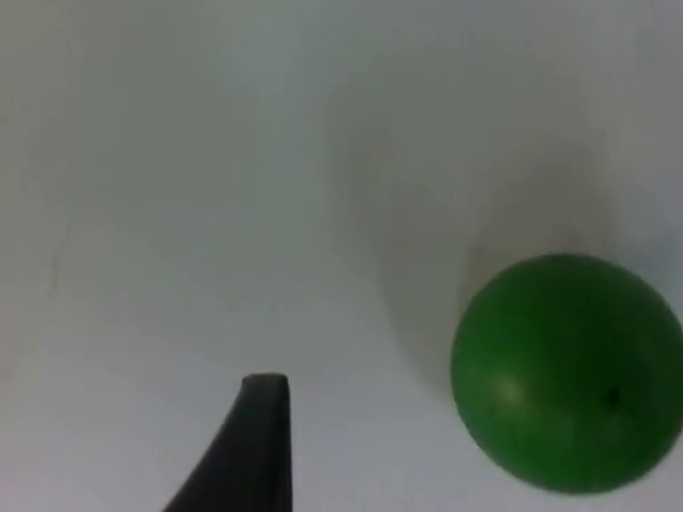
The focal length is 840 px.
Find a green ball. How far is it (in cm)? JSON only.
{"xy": [572, 364], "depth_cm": 14.6}
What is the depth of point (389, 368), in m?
0.18
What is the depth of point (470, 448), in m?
0.19
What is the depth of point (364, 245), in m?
0.18
